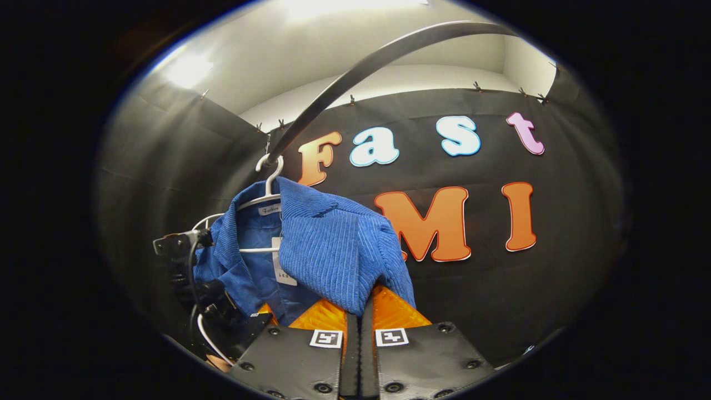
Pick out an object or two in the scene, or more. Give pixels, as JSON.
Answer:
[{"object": "dark rail", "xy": [364, 64]}]

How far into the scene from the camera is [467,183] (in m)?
0.584

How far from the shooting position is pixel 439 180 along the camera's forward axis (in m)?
0.631

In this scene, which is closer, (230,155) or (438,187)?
(438,187)

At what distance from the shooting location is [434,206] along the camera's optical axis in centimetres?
61.1

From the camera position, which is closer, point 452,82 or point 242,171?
point 242,171

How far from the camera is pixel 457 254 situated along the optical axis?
0.531 m

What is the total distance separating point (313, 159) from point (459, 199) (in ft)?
2.390

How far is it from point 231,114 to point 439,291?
1.607 meters

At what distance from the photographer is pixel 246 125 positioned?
96.2 centimetres

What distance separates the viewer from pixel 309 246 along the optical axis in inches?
4.94

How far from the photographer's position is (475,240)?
20.36 inches

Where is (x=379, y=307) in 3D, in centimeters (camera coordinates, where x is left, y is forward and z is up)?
(-1.4, 9.1, -7.1)

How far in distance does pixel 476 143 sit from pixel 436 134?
19.0cm

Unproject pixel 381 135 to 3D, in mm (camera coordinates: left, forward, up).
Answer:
(-119, 793, 377)

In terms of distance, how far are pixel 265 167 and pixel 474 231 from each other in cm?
65.9

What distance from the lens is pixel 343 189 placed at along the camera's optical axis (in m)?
0.775
